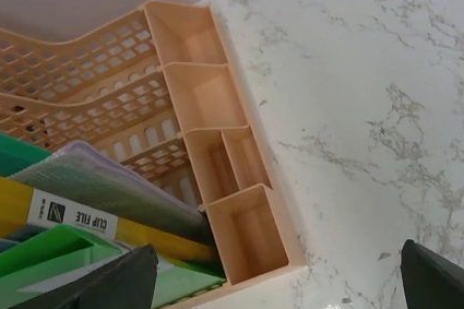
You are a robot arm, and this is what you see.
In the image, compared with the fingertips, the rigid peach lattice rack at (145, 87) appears higher.
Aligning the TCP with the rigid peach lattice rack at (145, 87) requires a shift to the left.
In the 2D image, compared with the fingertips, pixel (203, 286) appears lower.
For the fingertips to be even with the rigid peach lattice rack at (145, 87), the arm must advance 13 inches.
